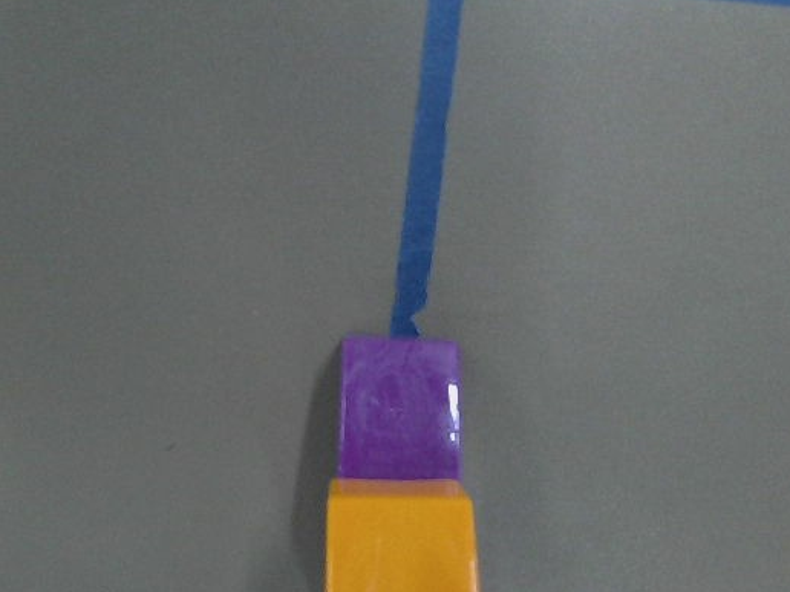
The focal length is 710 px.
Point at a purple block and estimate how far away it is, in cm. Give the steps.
Location: (400, 383)
Endpoints: (342, 408), (457, 408)
Span in the image = 457 - 342 = 115 px
Physical span ≈ 3.0 cm
Distance from the camera = focal length * physical span / span in the image = 710 * 3.0 / 115 = 18.5 cm
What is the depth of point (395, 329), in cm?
20.7
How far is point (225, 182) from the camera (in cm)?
20.6
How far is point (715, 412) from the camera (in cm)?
20.6
